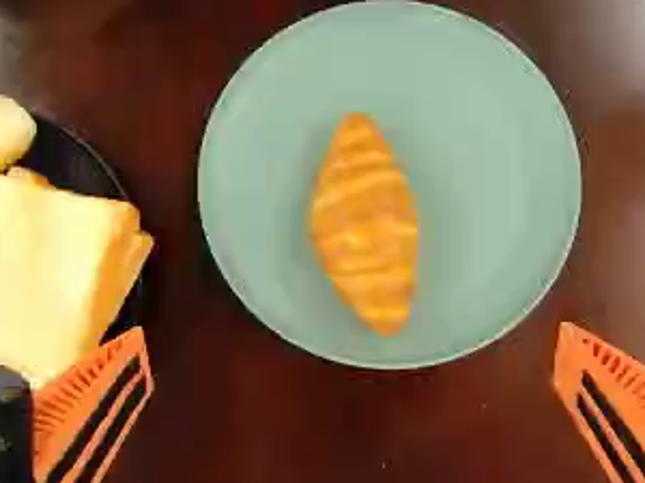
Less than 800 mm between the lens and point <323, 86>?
yes
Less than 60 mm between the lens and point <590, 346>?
no
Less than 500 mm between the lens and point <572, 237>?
yes
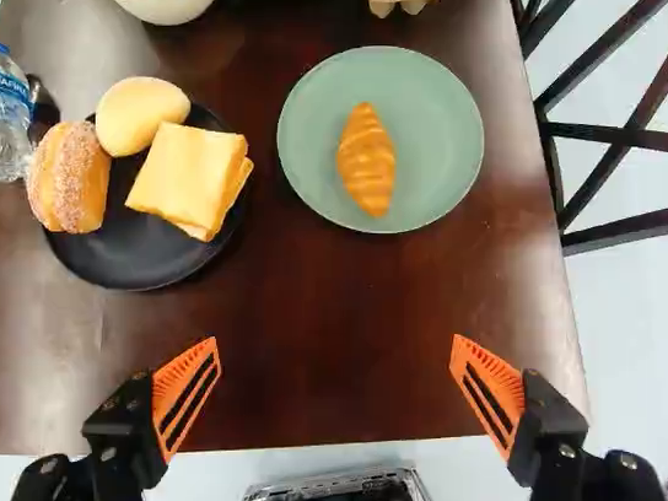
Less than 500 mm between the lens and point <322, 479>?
no
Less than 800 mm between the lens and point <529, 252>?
yes
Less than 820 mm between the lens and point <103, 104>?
yes
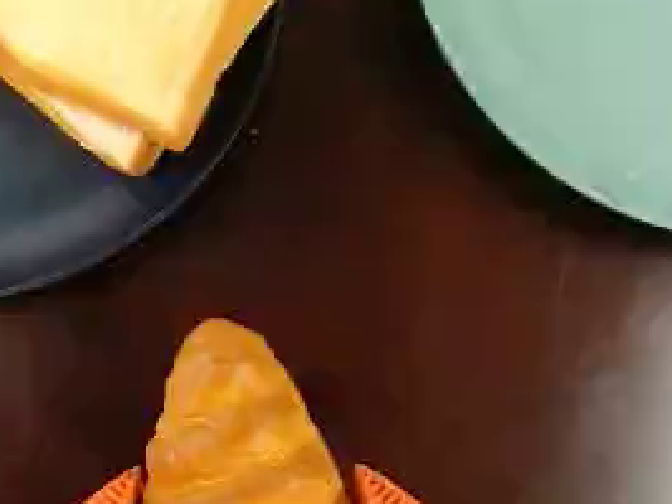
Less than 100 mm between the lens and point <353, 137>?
no
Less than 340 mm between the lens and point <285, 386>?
yes
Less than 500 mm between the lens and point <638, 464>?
yes
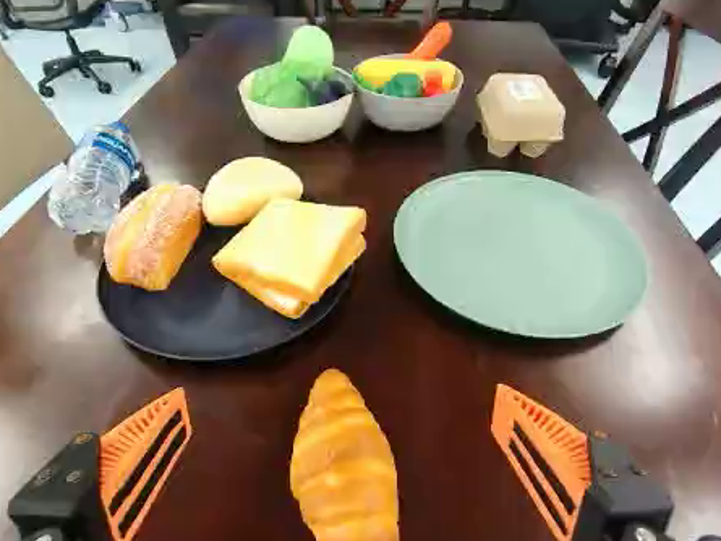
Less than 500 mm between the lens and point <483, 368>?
yes
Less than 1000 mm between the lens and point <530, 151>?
yes
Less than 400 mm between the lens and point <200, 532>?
yes
